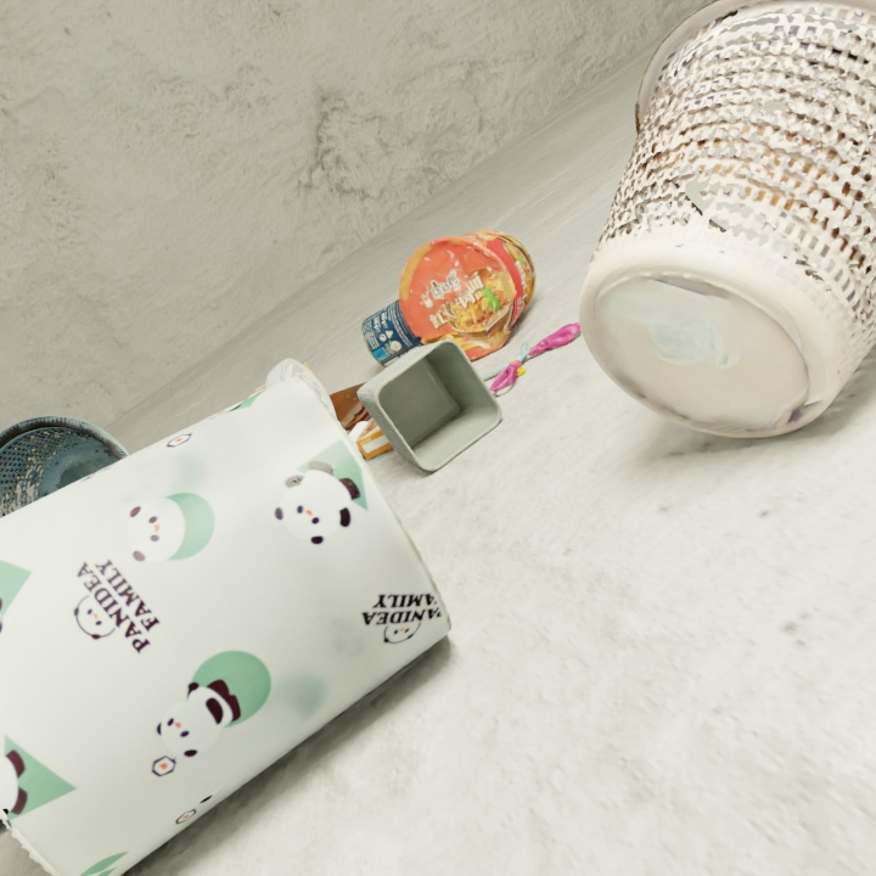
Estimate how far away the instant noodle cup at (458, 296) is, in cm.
124.6
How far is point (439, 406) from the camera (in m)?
0.976
